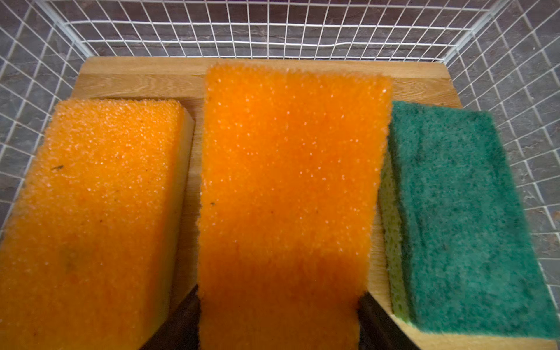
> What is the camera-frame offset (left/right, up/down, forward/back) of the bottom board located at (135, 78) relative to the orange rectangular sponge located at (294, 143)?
Left 11.1 cm, then up 5.7 cm, then forward 8.1 cm
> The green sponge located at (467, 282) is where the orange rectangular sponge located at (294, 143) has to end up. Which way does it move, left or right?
Right
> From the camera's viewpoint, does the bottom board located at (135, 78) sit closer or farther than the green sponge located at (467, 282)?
Farther
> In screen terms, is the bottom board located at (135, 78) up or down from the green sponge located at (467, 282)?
Up
